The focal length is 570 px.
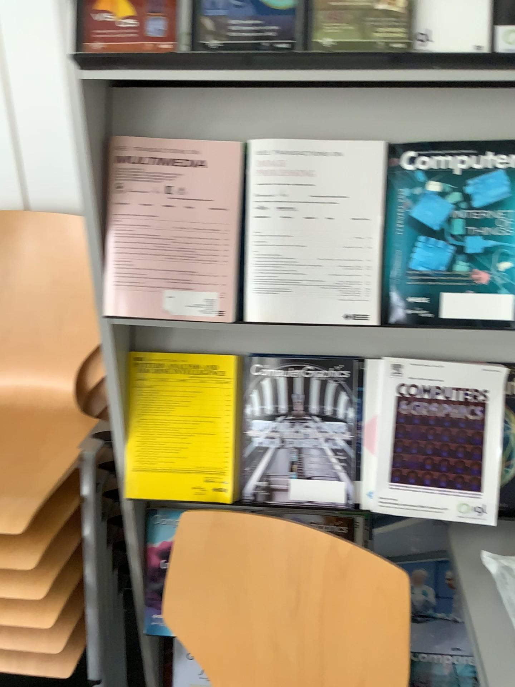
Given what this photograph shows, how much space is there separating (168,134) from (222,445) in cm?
55

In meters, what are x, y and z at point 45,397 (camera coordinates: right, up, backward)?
(-0.49, -0.14, -1.31)

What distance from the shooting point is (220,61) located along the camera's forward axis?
0.74 metres

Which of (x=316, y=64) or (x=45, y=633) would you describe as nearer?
(x=316, y=64)

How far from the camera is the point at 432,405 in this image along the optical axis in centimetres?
101

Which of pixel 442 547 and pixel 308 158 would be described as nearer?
pixel 308 158

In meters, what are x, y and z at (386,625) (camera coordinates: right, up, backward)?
(0.21, -0.46, -0.90)

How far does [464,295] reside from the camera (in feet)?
2.82

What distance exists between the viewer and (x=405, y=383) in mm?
1013

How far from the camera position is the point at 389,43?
720 millimetres

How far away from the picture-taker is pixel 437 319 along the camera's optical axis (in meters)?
0.88

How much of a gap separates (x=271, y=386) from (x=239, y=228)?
1.00ft

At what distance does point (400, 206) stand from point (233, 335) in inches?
14.8

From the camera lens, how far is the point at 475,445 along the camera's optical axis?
39.7 inches

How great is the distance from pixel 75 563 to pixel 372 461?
0.61 metres

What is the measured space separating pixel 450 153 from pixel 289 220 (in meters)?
0.26

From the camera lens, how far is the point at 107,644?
55.4 inches

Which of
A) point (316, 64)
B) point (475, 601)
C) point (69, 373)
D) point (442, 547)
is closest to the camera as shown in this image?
point (316, 64)

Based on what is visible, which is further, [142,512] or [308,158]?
[142,512]

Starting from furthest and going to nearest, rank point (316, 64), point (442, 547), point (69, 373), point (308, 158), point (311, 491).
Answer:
1. point (69, 373)
2. point (442, 547)
3. point (311, 491)
4. point (308, 158)
5. point (316, 64)

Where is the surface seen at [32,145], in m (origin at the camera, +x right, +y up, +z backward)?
(-0.49, 0.42, -1.25)

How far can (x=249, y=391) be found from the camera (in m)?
1.04

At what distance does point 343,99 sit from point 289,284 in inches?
12.0
